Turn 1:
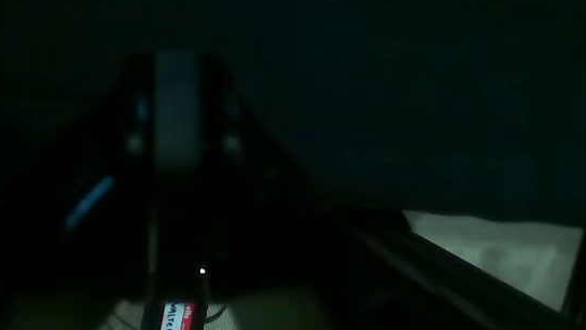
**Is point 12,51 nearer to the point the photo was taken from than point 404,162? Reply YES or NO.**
YES

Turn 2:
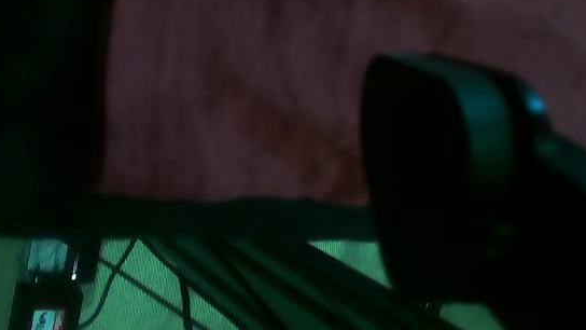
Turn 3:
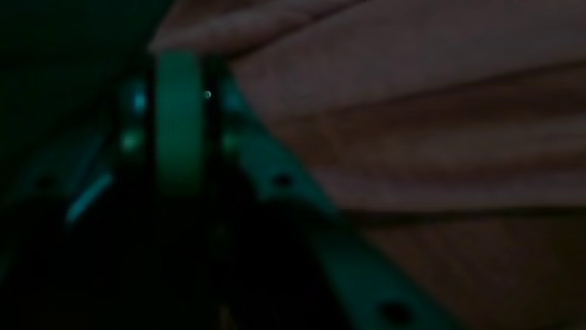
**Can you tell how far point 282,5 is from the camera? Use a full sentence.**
Point 282,5 has a depth from the camera of 24.2 cm.

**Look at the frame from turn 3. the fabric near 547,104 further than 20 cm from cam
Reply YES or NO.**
YES

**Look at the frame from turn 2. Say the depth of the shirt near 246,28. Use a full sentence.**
Seen from the camera, the shirt near 246,28 lies at a depth of 15.4 cm.

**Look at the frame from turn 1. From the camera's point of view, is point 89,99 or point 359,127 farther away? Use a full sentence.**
Between point 359,127 and point 89,99, the one lying at greater depth is point 359,127.

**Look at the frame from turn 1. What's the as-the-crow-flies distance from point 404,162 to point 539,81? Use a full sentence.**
From point 404,162 to point 539,81 it is 7.3 cm.

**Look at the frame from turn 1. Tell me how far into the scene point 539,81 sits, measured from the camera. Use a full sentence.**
Point 539,81 appears at a camera distance of 27.6 cm.

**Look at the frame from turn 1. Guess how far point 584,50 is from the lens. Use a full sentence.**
Point 584,50 appears at a camera distance of 28.4 cm.

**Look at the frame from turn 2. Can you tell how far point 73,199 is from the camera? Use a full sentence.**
The depth of point 73,199 is 14.0 cm.

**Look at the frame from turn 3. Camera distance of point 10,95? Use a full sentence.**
Point 10,95 lies at roughly 21.5 cm from the camera.

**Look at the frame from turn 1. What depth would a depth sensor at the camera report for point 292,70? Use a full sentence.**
Along the camera's viewing axis, point 292,70 is 21.9 cm out.

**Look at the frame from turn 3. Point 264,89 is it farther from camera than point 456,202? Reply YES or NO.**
NO

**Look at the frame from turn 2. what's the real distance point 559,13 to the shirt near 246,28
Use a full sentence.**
The distance from point 559,13 to the shirt near 246,28 is 14.5 cm.

